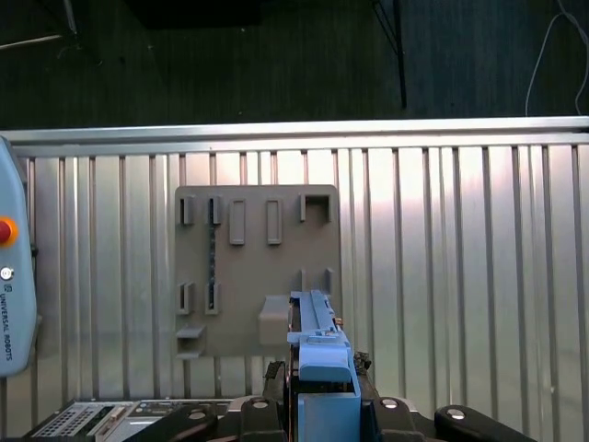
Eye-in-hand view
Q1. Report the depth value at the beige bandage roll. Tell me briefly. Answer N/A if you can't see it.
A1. N/A

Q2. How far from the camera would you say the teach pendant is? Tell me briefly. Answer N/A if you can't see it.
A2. Around 42.8 cm.

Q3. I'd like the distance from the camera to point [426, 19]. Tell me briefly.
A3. It's 132.1 cm away.

